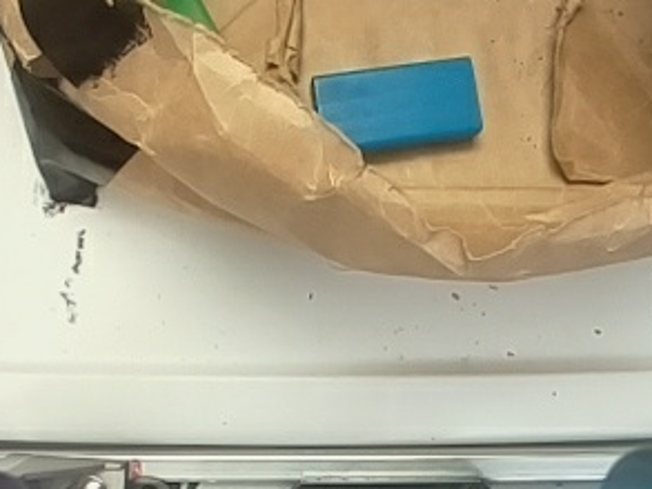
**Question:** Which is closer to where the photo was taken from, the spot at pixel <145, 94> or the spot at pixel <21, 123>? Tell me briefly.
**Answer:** The nearer one is the spot at pixel <145, 94>.

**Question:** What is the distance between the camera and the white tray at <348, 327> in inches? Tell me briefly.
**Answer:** Approximately 11.2 inches.

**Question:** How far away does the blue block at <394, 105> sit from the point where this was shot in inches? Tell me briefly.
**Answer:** Depth: 11.0 inches.

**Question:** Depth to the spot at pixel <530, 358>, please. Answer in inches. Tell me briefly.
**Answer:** It's roughly 11.2 inches from the lens.

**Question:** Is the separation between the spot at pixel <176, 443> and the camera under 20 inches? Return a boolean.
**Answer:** True

